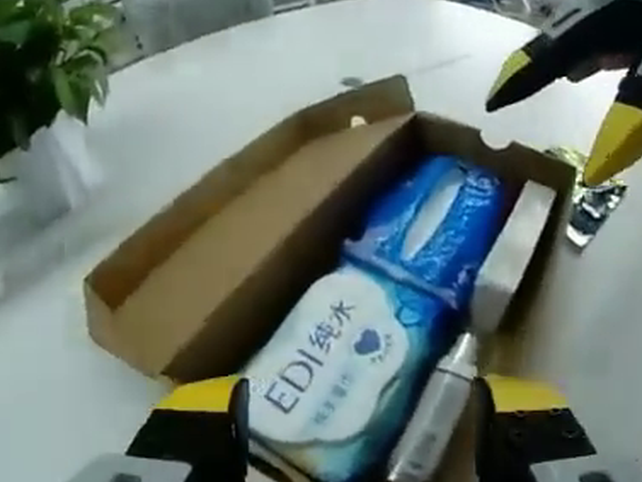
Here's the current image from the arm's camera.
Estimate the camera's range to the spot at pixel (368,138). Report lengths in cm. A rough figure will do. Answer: Approx. 30 cm.
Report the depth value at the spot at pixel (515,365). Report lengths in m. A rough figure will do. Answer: Approx. 0.23 m.
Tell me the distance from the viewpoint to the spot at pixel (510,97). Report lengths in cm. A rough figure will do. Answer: Approx. 20 cm.
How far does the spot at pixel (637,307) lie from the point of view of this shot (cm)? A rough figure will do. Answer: Approx. 23 cm.
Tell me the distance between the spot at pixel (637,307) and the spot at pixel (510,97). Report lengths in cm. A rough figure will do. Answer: Approx. 23 cm.
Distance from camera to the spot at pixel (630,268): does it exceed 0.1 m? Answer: Yes.
